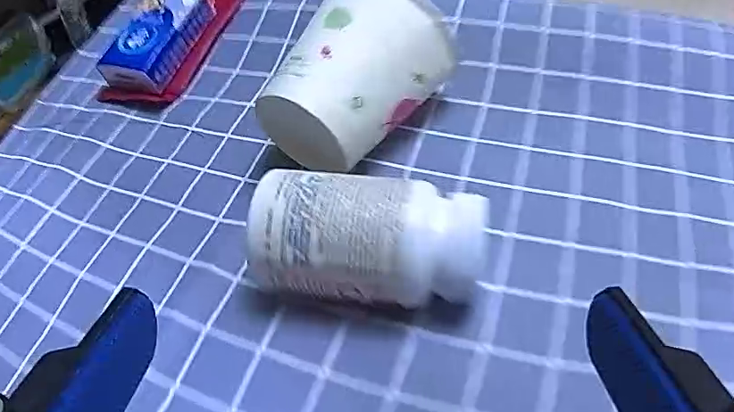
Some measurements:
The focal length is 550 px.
wondering how long the white plastic bottle is
1. 5.6 inches
2. 2.1 inches
3. 3.4 inches
3

The white plastic bottle is how far from the camera?
1. 7.5 inches
2. 31.9 inches
3. 19.7 inches
4. 12.1 inches
1

1.2 inches wide hole, the white plastic bottle pass or not
1. Yes
2. No
2

Which is farther away in this picture, the white paper cup or the blue checked tablecloth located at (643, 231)?
1. the white paper cup
2. the blue checked tablecloth
1

